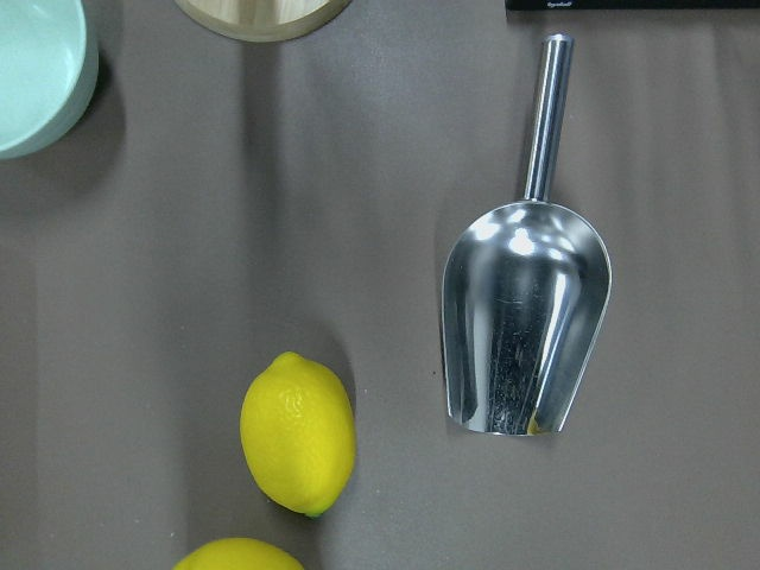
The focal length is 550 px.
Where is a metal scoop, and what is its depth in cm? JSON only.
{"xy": [526, 276], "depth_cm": 32.3}
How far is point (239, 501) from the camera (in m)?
0.351
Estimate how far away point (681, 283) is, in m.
0.355
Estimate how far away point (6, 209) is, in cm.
35.9
